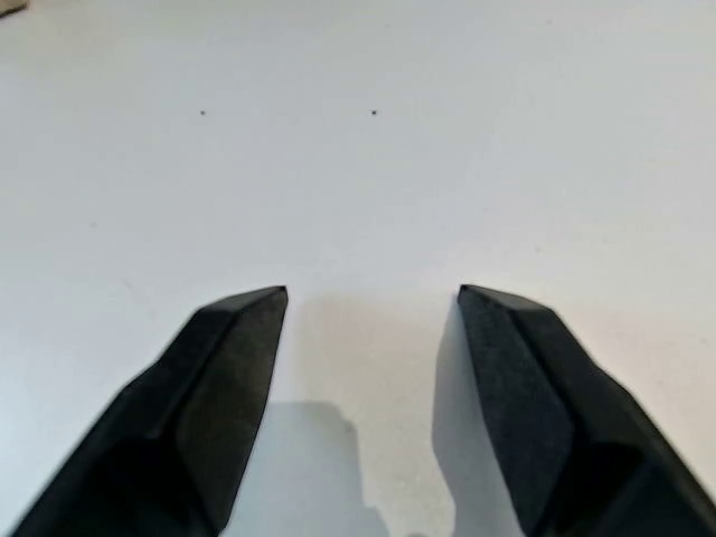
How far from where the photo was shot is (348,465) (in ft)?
0.293

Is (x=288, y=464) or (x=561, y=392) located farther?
(x=288, y=464)

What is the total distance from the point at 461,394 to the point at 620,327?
0.165 feet

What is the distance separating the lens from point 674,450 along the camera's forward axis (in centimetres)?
5.5

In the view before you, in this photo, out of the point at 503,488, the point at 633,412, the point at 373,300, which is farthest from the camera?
the point at 373,300

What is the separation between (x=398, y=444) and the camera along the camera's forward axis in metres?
0.090

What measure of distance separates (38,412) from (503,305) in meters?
0.134

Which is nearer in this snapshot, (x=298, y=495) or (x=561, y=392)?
(x=561, y=392)

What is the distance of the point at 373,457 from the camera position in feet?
0.294

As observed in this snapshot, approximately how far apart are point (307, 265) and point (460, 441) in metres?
0.069

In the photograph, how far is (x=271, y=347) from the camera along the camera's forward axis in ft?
0.278

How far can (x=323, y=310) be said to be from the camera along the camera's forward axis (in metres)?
0.107

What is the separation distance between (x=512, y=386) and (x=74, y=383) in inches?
4.86

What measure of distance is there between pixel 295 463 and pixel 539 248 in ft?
0.318

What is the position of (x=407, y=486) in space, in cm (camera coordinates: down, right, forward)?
(5.1, 1.2, 8.6)

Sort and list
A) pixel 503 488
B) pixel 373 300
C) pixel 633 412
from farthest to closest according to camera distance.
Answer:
pixel 373 300
pixel 503 488
pixel 633 412

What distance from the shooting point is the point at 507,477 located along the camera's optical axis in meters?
0.070

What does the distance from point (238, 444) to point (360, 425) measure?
1.33 inches

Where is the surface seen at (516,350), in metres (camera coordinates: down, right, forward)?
(0.013, 0.031, 0.068)

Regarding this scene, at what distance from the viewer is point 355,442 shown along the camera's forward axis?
9.1 centimetres

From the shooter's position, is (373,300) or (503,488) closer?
(503,488)

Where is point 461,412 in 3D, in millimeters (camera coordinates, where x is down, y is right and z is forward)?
(34, 27, 92)

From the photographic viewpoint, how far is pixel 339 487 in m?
0.088
